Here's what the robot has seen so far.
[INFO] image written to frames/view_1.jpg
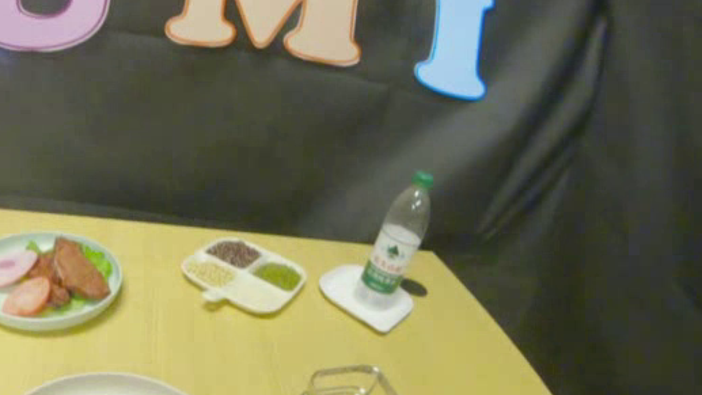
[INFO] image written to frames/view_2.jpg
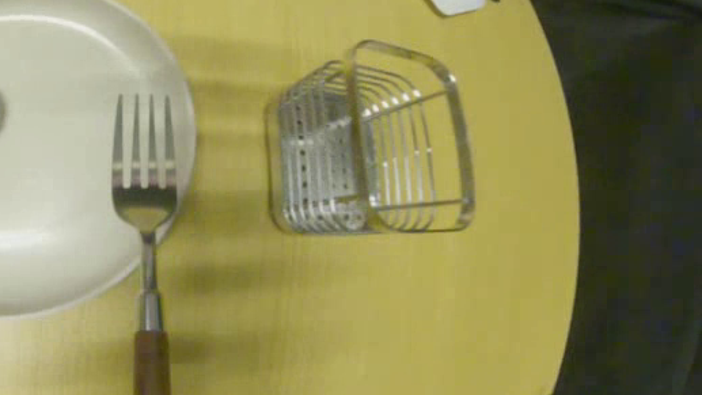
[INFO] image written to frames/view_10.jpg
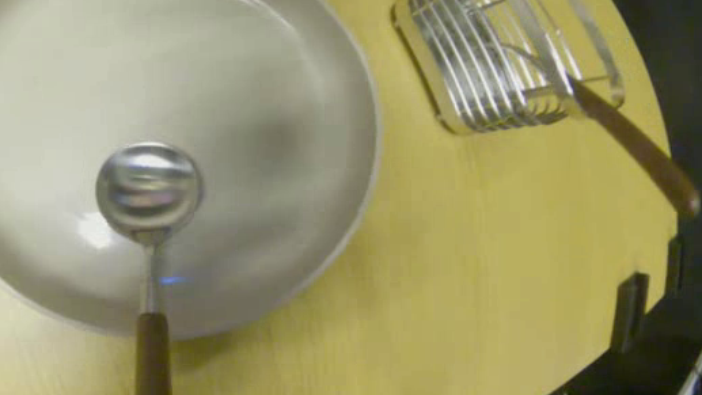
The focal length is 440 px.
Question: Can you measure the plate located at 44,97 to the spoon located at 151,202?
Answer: 8 cm

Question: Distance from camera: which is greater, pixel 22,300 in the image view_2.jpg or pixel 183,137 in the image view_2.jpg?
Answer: pixel 183,137 in the image view_2.jpg

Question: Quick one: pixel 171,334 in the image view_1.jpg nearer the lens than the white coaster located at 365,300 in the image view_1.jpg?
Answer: yes

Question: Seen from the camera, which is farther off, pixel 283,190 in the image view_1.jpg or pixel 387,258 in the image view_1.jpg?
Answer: pixel 283,190 in the image view_1.jpg

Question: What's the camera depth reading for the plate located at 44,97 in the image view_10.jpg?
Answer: 16 cm

